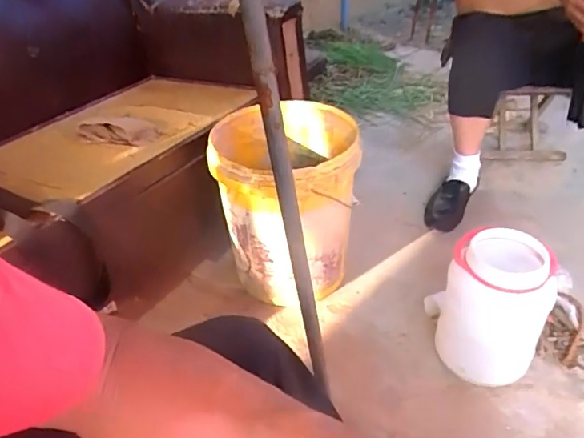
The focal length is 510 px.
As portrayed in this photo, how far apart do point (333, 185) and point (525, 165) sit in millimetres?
891

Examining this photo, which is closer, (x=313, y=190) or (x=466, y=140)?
(x=313, y=190)

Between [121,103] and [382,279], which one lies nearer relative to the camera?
[382,279]

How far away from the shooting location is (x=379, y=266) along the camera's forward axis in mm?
1245

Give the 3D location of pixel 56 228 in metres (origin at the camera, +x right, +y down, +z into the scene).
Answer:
(-0.421, 0.017, 0.912)

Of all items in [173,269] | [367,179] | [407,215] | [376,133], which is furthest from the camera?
[376,133]

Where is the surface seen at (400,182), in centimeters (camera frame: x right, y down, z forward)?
(36.0, -12.2, 168.5)

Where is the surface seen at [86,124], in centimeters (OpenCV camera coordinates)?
(-50.3, -23.1, 124.5)

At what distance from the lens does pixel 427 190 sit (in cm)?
158.6

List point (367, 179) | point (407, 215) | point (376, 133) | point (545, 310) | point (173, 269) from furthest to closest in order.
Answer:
point (376, 133)
point (367, 179)
point (407, 215)
point (173, 269)
point (545, 310)

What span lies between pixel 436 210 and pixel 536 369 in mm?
479

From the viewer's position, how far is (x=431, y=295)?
1.11 metres

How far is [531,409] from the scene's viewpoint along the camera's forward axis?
0.92 metres

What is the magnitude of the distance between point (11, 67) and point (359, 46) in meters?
1.48

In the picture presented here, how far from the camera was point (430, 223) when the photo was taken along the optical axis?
1333 millimetres

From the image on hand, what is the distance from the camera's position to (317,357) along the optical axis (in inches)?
26.30

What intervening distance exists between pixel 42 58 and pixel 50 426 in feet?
4.07

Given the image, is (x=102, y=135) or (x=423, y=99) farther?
(x=423, y=99)

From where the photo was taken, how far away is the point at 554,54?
1255mm

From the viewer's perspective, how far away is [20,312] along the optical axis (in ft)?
0.94

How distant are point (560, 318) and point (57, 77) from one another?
1375mm

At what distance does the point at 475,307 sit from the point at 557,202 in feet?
2.47

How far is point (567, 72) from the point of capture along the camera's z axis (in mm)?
1352
